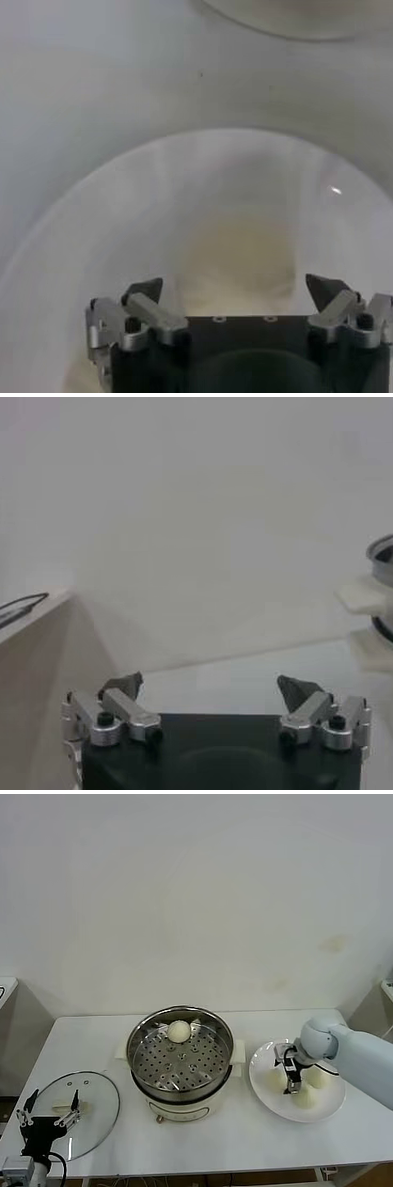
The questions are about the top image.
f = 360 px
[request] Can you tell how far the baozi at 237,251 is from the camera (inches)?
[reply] 9.6in.
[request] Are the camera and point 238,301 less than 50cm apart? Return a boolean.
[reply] True
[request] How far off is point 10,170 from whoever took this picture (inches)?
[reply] 9.0in.
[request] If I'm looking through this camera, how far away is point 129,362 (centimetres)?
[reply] 13.6cm.
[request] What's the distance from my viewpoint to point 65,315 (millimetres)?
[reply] 224mm.
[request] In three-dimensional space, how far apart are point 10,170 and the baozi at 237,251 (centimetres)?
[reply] 15.6cm.
